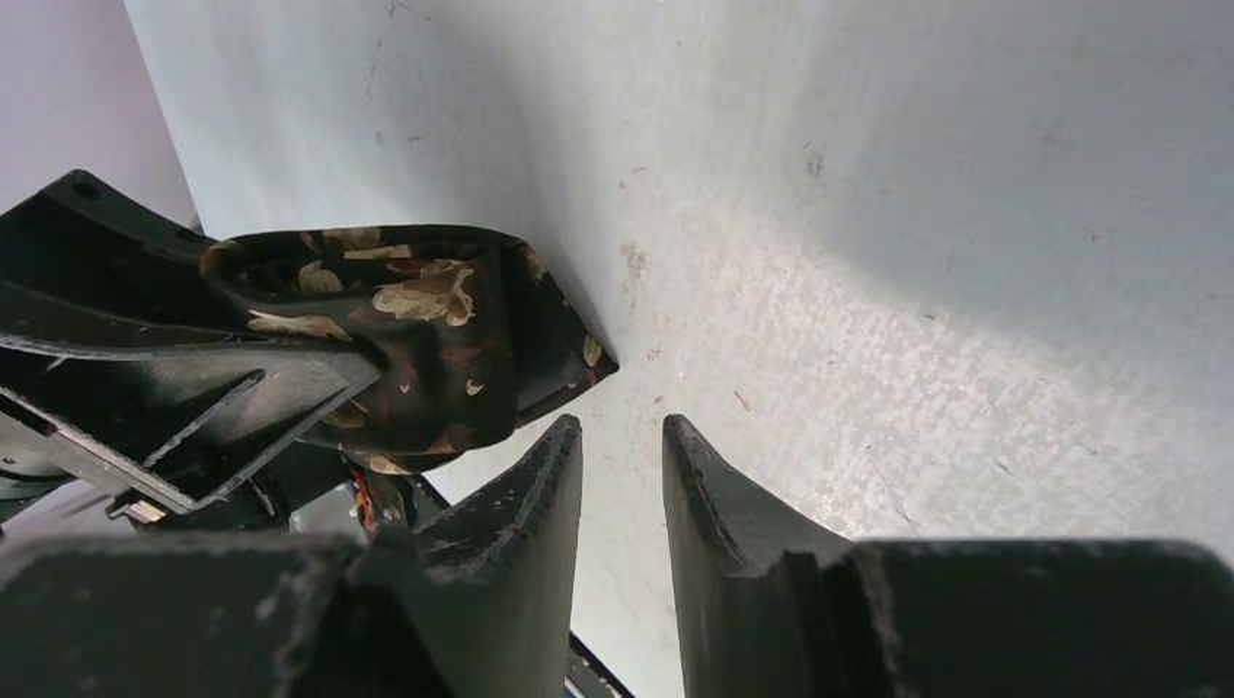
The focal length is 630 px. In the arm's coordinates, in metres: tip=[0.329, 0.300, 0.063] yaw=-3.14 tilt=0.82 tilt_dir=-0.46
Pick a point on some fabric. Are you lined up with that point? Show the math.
Fabric: at (396, 290)
Spot straight below the gripper: (750, 338)
Gap right in the picture ≈ -0.087 m
Gap up in the picture ≈ 0.010 m
Picture right, in the arm's axes = (cos(yaw), sin(yaw)) = (cos(-3.14), sin(-3.14)) = (-1.000, -0.002)
Picture up, in the arm's axes = (-sin(yaw), cos(yaw)) = (0.002, -1.000)
Move = gap right × picture right + gap up × picture up = -0.087 × (-1.000, -0.002) + 0.010 × (0.002, -1.000) = (0.087, -0.010) m
Target = tip + move = (0.329, 0.300) + (0.087, -0.010) = (0.416, 0.290) m
Distance to move = √(0.087² + (-0.010)²) = 0.088 m
Lined up (within 0.02 m)? 0.088 ≥ 0.02, so no
